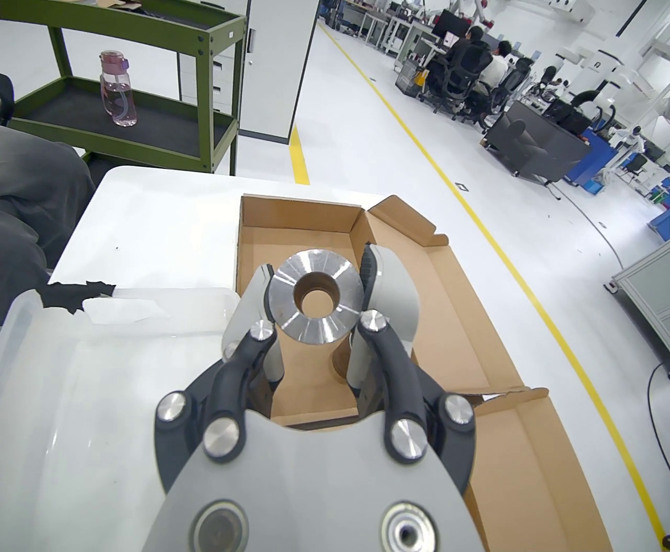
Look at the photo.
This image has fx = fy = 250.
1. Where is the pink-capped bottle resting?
It is on the lower shelf of the green cart.
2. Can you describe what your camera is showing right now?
My gripper is holding a shiny metal ring above an open cardboard box on a white table, with a translucent plastic bin to the left. Behind the table there is a green cart and a white floor with yellow lines. Further back, people are sitting at desks in a busy workspace.
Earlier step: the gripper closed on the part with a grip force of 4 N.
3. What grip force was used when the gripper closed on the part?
4 N
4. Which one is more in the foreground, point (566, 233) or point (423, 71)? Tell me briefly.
Should be point (566, 233).
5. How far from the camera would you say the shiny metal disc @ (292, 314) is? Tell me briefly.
Maybe 0.11m.
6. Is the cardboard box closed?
No, it's open.
